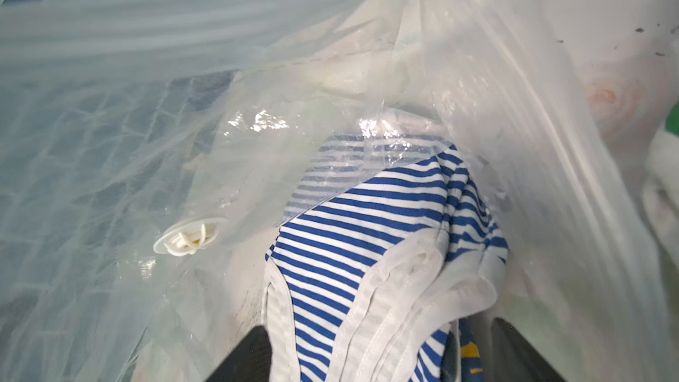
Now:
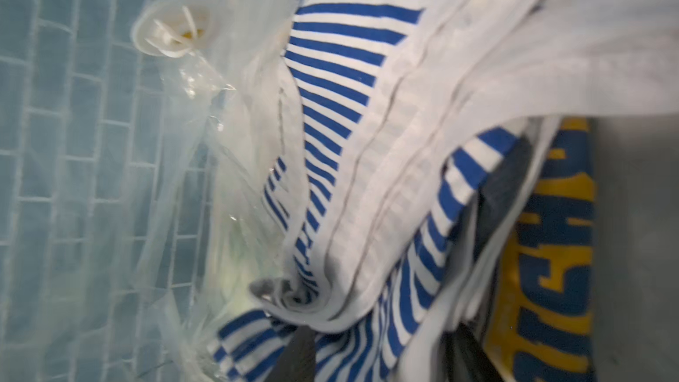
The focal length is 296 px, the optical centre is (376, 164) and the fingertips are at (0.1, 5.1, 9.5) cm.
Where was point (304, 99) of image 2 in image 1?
[295, 293]
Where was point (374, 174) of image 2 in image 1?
[364, 354]
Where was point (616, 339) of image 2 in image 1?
out of view
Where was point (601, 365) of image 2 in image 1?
out of view
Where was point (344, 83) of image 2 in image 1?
[333, 284]
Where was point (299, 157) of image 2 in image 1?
[290, 343]
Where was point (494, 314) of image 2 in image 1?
out of view
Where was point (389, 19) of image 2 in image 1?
[364, 249]
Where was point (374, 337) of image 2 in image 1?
out of view
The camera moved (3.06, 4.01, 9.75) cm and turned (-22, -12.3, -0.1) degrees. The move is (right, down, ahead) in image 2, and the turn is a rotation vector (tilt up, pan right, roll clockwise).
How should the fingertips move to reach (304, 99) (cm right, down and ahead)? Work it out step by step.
Same point in image 1: (295, 293)
Lens distortion: small, but non-square pixels can throw off triangulation
Estimated depth ≈ 17.7 cm
Right of the camera ≈ -4.3 cm
Down from the camera ≈ -3.6 cm
From the fingertips = (right, down, depth) - fingertips = (-4.3, -3.6, 17.7) - (0.1, 5.1, 9.5) = (-4.4, -8.7, 8.2) cm
Between the fingers? no
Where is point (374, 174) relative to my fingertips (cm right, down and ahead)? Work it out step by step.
Same point in image 1: (364, 354)
Lens distortion: small, but non-square pixels can throw off triangulation
Estimated depth ≈ 12.4 cm
Right of the camera = (x - centre x) × depth / focal length = (374 - 376) × 12.4 / 296 = -0.1 cm
Down from the camera = (y - centre y) × depth / focal length = (174 - 164) × 12.4 / 296 = 0.4 cm
From the fingertips = (right, down, depth) - fingertips = (-0.1, 0.4, 12.4) - (0.1, 5.1, 9.5) = (-0.2, -4.7, 2.9) cm
Between the fingers? no
